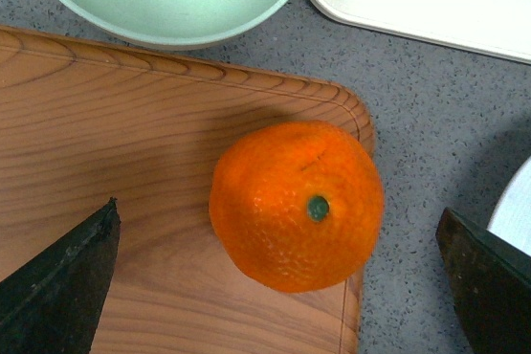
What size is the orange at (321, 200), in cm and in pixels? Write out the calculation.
True size ≈ 6.8 cm
Endpoints: (213, 228), (381, 186)
Size in pixels = √((381 - 213)² + (228 - 186)²) = 173 px
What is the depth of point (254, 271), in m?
0.142
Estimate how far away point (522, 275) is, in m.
0.075
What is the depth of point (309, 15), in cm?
23.0
